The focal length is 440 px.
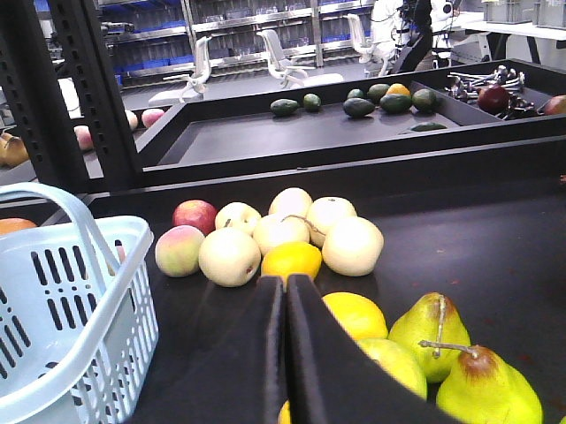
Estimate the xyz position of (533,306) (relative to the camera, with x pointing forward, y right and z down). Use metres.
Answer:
(0.497, 0.285, 0.122)

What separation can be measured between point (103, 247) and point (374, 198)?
0.545m

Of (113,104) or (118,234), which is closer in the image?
(118,234)

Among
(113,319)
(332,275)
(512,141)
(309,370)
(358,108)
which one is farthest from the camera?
(358,108)

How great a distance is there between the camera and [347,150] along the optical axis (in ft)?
2.937

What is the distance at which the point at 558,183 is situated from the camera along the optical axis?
768 millimetres

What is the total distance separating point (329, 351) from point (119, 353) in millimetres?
376

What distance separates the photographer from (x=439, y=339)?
386 millimetres

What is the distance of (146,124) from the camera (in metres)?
1.523

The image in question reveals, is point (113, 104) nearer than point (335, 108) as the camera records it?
Yes

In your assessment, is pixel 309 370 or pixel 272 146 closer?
pixel 309 370

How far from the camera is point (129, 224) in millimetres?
500

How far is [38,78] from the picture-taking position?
817 mm

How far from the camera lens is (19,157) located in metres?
1.347

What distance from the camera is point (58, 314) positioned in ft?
1.771

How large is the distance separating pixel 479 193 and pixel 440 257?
228 mm

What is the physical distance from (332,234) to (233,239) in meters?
0.135

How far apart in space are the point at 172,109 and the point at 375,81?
70.4 centimetres

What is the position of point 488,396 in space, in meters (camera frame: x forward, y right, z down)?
(0.327, 0.154, 0.147)

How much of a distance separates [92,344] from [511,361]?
38.3 centimetres

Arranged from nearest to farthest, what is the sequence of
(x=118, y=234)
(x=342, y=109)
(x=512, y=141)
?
(x=118, y=234) < (x=512, y=141) < (x=342, y=109)

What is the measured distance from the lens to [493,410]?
32.7 centimetres

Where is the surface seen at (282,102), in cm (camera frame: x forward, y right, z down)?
(147.5, 0.7, -32.4)
